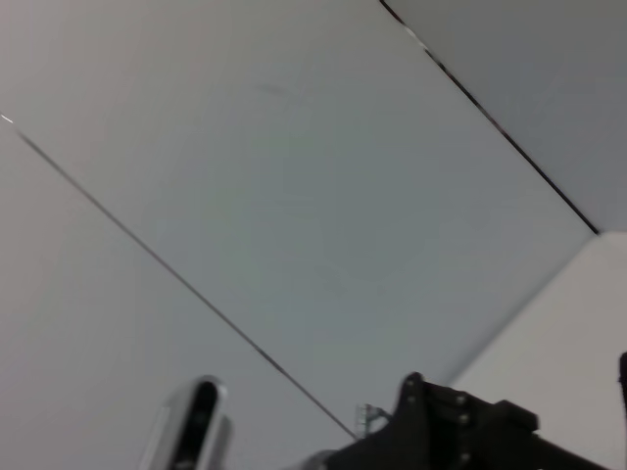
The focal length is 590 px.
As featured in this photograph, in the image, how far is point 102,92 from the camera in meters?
0.654

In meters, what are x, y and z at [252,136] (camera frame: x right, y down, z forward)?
(-0.078, -0.115, 0.679)

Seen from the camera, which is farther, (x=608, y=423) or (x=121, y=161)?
(x=121, y=161)

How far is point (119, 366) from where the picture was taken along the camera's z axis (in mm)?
683

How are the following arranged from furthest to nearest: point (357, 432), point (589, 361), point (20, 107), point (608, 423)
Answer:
point (357, 432), point (20, 107), point (589, 361), point (608, 423)

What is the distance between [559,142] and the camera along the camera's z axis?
66.3cm

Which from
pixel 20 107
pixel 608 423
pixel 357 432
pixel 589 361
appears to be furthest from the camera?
pixel 357 432

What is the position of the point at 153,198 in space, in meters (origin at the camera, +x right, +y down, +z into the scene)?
(-0.188, -0.043, 0.671)

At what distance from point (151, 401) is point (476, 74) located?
529mm

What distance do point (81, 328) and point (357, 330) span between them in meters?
0.317

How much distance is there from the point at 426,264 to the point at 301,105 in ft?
0.797

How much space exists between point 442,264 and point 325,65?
10.84 inches

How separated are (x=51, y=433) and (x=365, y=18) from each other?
0.594 m

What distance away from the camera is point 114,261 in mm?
672

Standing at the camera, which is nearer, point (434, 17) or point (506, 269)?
point (434, 17)

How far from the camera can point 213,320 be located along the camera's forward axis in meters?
0.693

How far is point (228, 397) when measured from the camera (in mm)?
704

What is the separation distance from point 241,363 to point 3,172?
337mm

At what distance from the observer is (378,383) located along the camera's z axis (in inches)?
28.71

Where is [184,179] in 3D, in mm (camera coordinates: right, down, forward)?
(-153, -65, 674)

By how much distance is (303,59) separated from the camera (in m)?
0.679

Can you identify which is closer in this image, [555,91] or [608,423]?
[608,423]

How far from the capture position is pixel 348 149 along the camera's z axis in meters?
0.695
